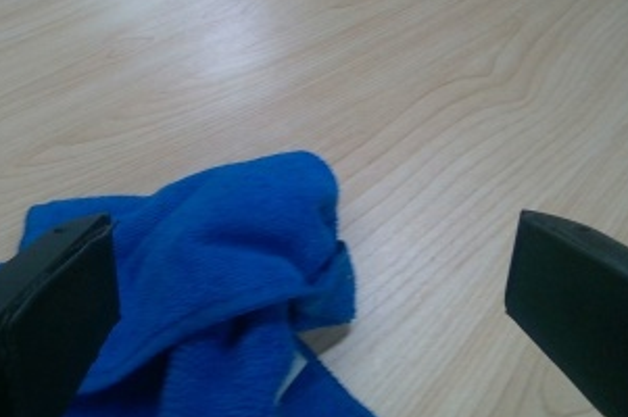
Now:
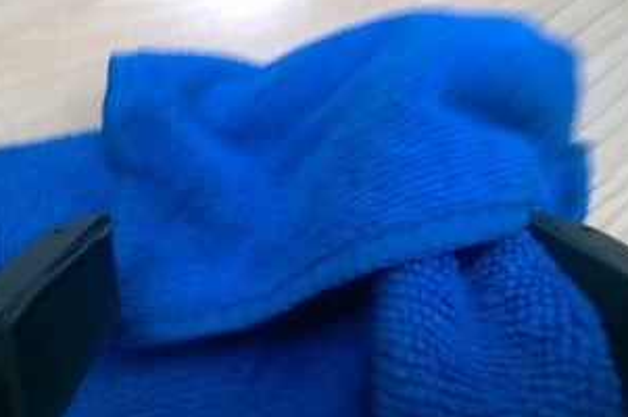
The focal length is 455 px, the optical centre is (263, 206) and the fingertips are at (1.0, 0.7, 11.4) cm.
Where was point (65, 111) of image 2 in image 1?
[8, 239]
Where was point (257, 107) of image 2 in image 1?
[121, 235]
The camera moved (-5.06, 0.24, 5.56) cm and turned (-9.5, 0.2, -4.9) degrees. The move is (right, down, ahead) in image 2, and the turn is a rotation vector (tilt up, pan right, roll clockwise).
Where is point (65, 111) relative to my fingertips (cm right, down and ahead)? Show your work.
Same point in image 1: (8, 239)
Lens distortion: small
Without the rotation = (8, 239) rotated by (9.5, -0.2, 4.9) degrees = (6, 141)
Disparity in x = 6 - 65 = -59 px
Pixels from centre = 6 - 263 = -257 px
Depth = (focal length * move right - pixels from centre * move ahead) / disparity = (455 * (-5.06) - (-257) * 5.56) / (-59) = (-2302.3 - (-1428.92)) / (-59) = -873.38 / (-59) = 14.8 cm
Right of the camera = (x - centre x) * depth / focal length = (65 - 263) * 14.8 / 455 = -6.4 cm
Down from the camera = (y - centre y) * depth / focal length = (111 - 206) * 14.8 / 455 = -3.1 cm
Offset = (right, down, depth) - fingertips = (-6.4, -3.1, 14.8) - (1.0, 0.7, 11.4) = (-7.4, -3.8, 3.4) cm
Would closing now pinch that exact spot? no
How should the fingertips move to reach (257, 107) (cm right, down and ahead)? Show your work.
Same point in image 1: (121, 235)
Lens distortion: small
Without the rotation = (121, 235) rotated by (9.5, -0.2, 4.9) degrees = (120, 147)
Disparity in x = 120 - 257 = -137 px
Pixels from centre = 120 - 263 = -143 px
Depth = (focal length * move right - pixels from centre * move ahead) / disparity = (455 * (-5.06) - (-143) * 5.56) / (-137) = (-2302.3 - (-795.08)) / (-137) = -1507.22 / (-137) = 11.0 cm
Right of the camera = (x - centre x) * depth / focal length = (257 - 263) * 11.0 / 455 = -0.1 cm
Down from the camera = (y - centre y) * depth / focal length = (107 - 206) * 11.0 / 455 = -2.4 cm
Offset = (right, down, depth) - fingertips = (-0.1, -2.4, 11.0) - (1.0, 0.7, 11.4) = (-1.1, -3.1, -0.4) cm
Would closing now pinch that exact spot? no
